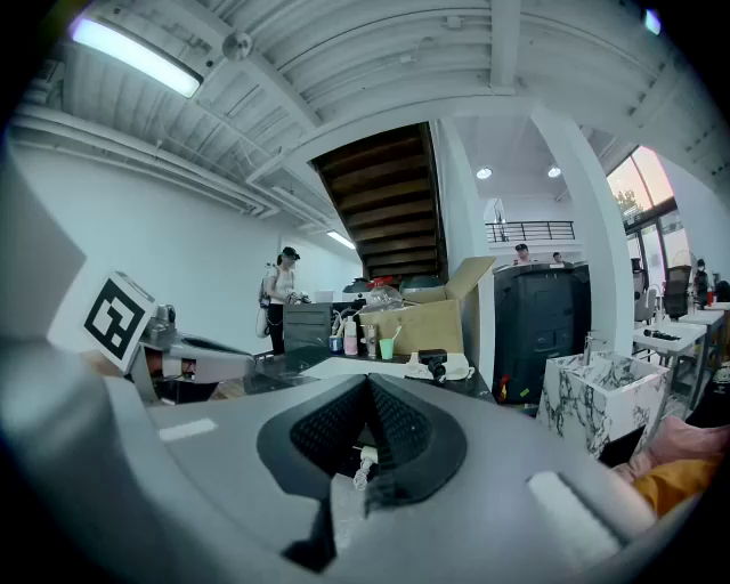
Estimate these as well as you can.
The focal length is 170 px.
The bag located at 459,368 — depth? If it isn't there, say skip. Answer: 0.55 meters
